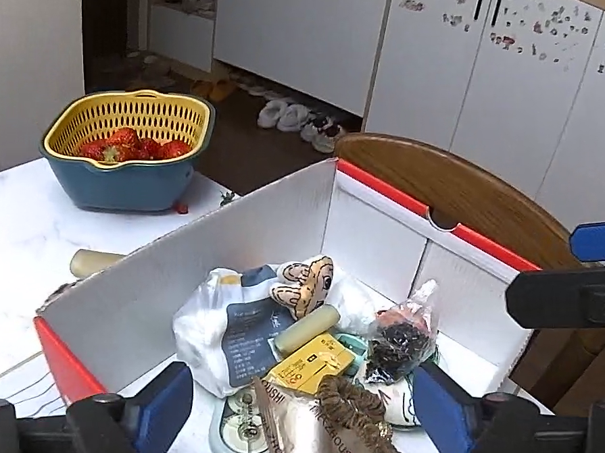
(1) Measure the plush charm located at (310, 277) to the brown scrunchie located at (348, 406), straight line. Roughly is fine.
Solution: About 4in
